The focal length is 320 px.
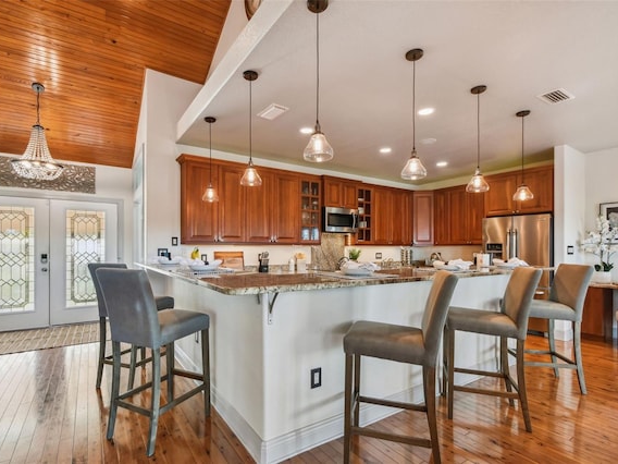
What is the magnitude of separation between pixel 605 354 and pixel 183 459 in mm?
4511

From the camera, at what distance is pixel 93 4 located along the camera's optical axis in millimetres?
3191

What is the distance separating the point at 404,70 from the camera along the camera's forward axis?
2.42 m

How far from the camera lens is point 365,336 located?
177cm

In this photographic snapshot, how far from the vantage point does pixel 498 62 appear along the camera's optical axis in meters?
2.35

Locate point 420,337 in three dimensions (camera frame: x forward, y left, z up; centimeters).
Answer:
(177, -60, -57)

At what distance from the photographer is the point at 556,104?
3085mm

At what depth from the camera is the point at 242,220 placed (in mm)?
4382

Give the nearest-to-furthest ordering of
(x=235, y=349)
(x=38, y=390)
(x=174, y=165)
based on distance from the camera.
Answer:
(x=235, y=349) < (x=38, y=390) < (x=174, y=165)

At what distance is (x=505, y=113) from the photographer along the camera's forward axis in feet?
10.8

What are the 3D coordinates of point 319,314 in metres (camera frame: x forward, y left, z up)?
(2.04, -0.06, -0.52)

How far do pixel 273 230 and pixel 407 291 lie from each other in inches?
99.5

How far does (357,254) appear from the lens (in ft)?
17.9

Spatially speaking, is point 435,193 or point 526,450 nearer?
point 526,450

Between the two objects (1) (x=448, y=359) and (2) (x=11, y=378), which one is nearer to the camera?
(1) (x=448, y=359)

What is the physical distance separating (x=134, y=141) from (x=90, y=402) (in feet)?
12.3

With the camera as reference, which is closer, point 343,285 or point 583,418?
point 343,285

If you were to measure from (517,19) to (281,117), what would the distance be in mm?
2029

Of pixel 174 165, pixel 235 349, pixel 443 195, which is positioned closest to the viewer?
pixel 235 349

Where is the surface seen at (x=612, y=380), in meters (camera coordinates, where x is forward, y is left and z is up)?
(3.02, -2.73, -1.34)

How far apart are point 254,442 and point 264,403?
0.28 metres

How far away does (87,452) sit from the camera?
186 cm

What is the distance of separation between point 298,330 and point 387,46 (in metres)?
1.89
